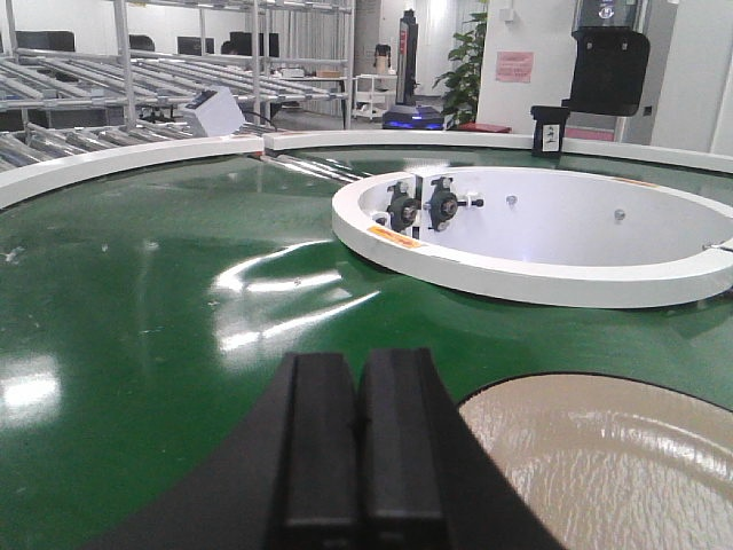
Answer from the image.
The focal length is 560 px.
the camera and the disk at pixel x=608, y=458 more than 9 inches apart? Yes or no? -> Yes.
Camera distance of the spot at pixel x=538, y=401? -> 13.8 inches.
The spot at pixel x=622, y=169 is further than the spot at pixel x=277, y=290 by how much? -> 28.8 inches.
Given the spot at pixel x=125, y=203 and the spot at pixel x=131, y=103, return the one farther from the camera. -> The spot at pixel x=131, y=103.
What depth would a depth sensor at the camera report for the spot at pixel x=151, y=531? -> 2.6 inches.
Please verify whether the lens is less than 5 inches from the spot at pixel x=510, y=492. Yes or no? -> Yes.
